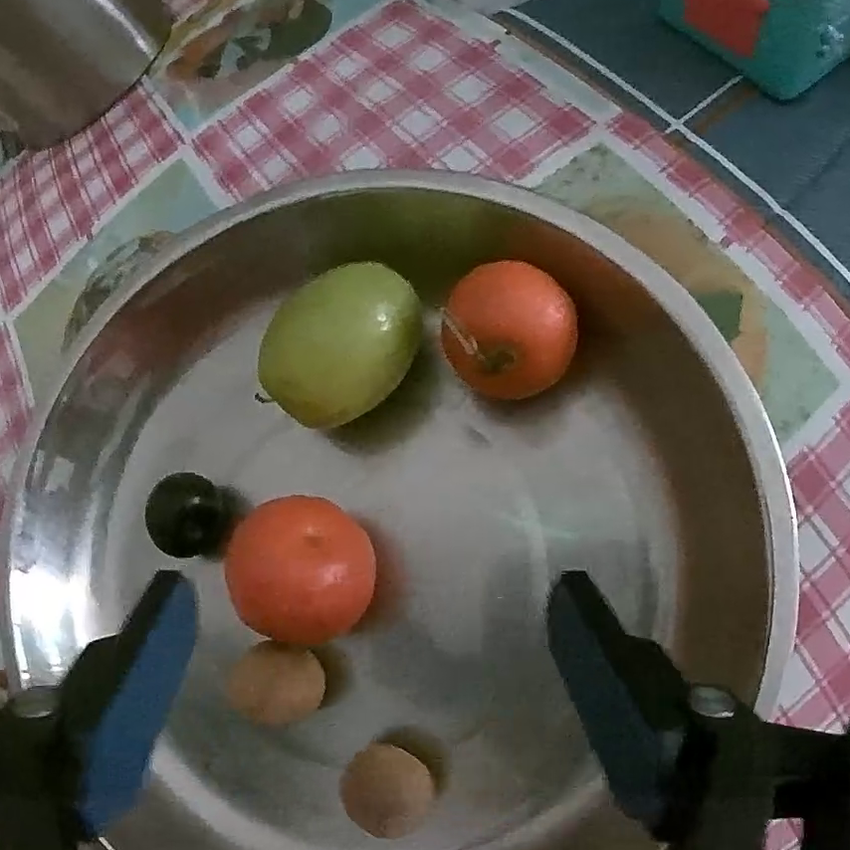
<question>If the photo were rotated 90 degrees counterclockwise, would the green fruit near (339, 342) appear above or below the dark fruit near (190, 518)?</question>
<answer>above</answer>
<question>Is it false or true that the dark fruit near (190, 518) lies on the side of the green fruit near (339, 342) opposite the right?</question>
<answer>true</answer>
<question>If y grows downward from the top of the photo, does the green fruit near (339, 342) have a smaller y than the dark fruit near (190, 518)?</question>
<answer>yes</answer>
